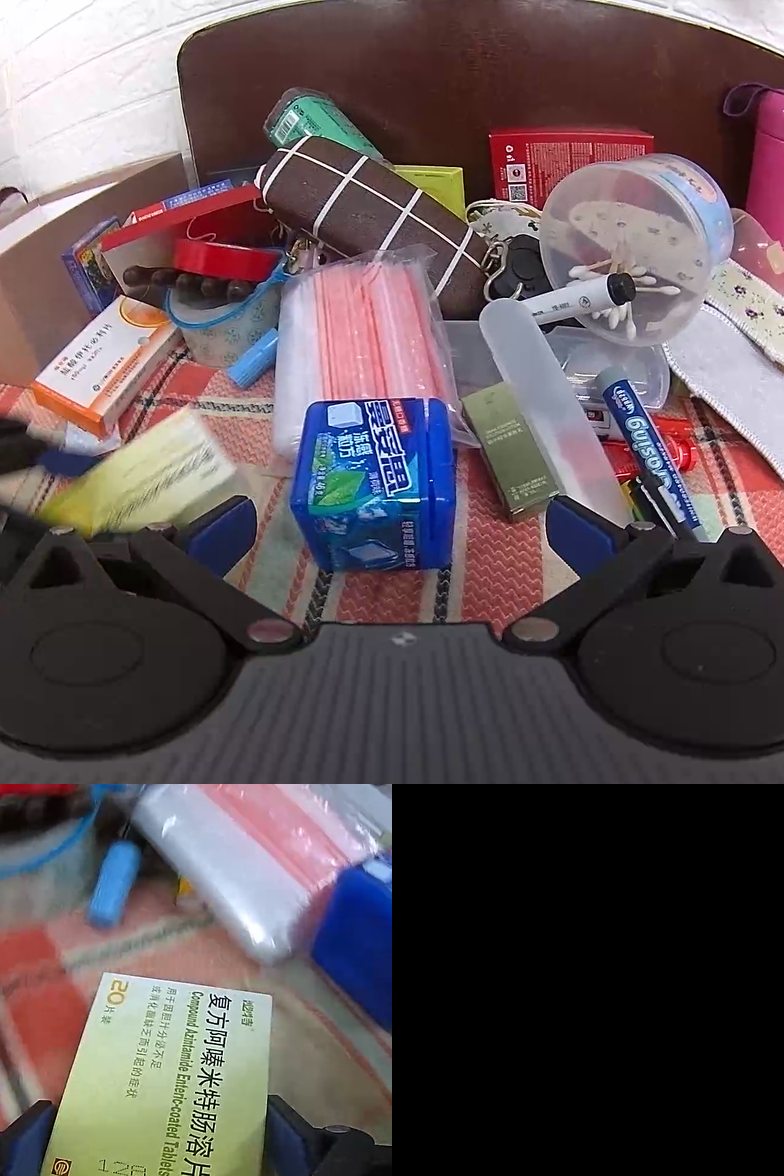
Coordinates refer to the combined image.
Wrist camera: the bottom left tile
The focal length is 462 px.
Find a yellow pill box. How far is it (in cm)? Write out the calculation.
Position in the image: (168, 1107)
Edge pixels: (59, 1108), (264, 1132)
Size in pixels = sqrt((264 - 59)**2 + (1132 - 1108)**2) = 206 px
True size ~ 6.3 cm
Distance = focal length * true size / size in pixels = 462 * 6.3 / 206 = 14.1 cm
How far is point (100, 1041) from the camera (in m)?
0.15
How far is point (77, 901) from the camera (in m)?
0.23
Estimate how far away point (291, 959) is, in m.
0.21
